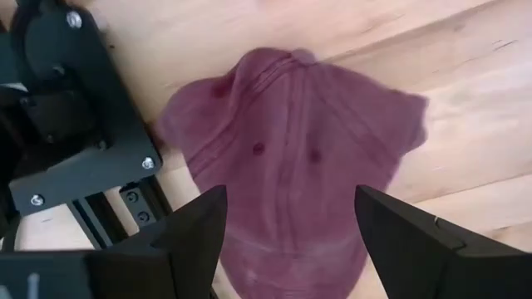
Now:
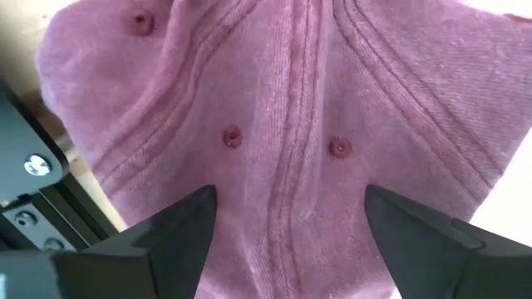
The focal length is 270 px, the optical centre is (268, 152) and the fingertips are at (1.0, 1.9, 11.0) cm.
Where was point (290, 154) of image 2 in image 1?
[288, 158]
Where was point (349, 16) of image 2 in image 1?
[322, 87]
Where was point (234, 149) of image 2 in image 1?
[259, 155]
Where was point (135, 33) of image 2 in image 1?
[216, 96]
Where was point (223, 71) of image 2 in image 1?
[254, 114]
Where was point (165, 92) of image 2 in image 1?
[228, 125]
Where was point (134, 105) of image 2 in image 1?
[214, 131]
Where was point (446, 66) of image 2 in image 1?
[372, 112]
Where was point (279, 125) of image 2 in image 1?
[282, 146]
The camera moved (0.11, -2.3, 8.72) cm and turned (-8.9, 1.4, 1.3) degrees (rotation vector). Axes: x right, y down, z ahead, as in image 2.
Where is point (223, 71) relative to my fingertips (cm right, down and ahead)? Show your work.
In image 1: (254, 114)
Lens distortion: small
With the camera's turn undone = (254, 114) rotated by (8.9, -1.4, -1.3) degrees = (245, 70)
Parallax in x = 245 − 223 = 22 px
Pixels from centre = 245 − 268 = -23 px
Depth = (focal length × move right − pixels from centre × move ahead) / parallax = (270 × 0.11 − (-23) × 8.72) / 22 = (29.7 − (-200.56)) / 22 = 230.26 / 22 = 10.5 cm
Right of the camera = (x − centre x) × depth / focal length = (223 − 268) × 10.5 / 270 = -1.8 cm
Down from the camera = (y − centre y) × depth / focal length = (71 − 152) × 10.5 / 270 = -3.1 cm
Offset = (right, down, depth) − fingertips = (-1.8, -3.1, 10.5) − (1.0, 1.9, 11.0) = (-2.8, -5.0, -0.5) cm
Between the fingers? no
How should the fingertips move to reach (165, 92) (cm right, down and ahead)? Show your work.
In image 1: (228, 125)
Lens distortion: small
With the camera's turn undone = (228, 125) rotated by (8.9, -1.4, -1.3) degrees = (219, 82)
Parallax in x = 219 − 165 = 54 px
Pixels from centre = 219 − 268 = -49 px
Depth = (focal length × move right − pixels from centre × move ahead) / parallax = (270 × 0.11 − (-49) × 8.72) / 54 = (29.7 − (-427.28)) / 54 = 456.98 / 54 = 8.5 cm
Right of the camera = (x − centre x) × depth / focal length = (165 − 268) × 8.5 / 270 = -3.2 cm
Down from the camera = (y − centre y) × depth / focal length = (92 − 152) × 8.5 / 270 = -1.9 cm
Offset = (right, down, depth) − fingertips = (-3.2, -1.9, 8.5) − (1.0, 1.9, 11.0) = (-4.2, -3.8, -2.5) cm
Between the fingers? no
